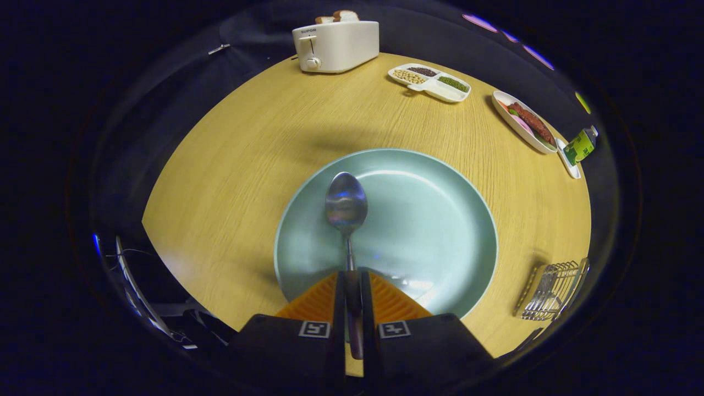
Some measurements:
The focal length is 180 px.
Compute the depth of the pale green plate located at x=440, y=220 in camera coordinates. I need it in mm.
163
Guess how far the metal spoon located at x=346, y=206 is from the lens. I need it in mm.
158
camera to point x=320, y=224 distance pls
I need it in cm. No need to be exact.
16
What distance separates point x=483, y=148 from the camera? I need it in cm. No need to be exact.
21
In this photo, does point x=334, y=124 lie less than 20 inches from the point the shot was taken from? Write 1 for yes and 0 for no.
1
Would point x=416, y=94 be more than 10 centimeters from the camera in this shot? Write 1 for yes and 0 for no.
1
